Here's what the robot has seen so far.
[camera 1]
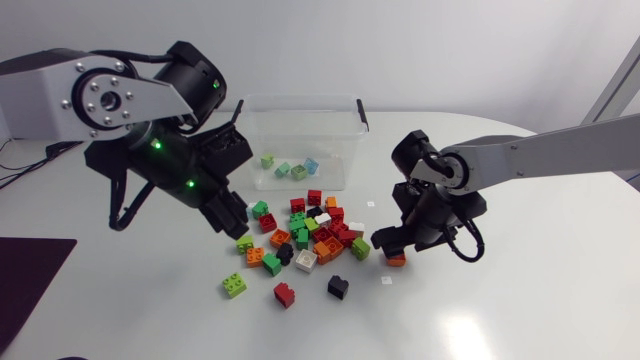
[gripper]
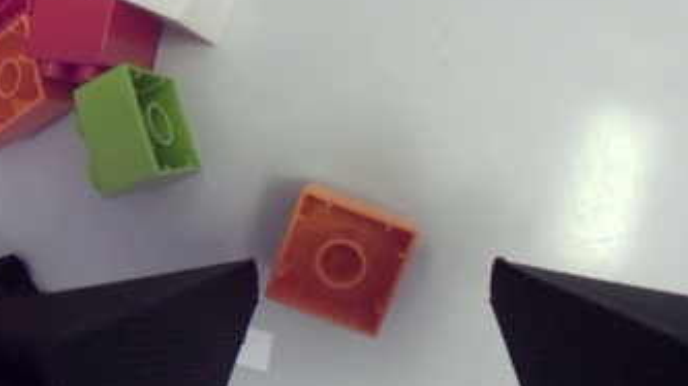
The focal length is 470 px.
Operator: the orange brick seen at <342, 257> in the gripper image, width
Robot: 32 mm
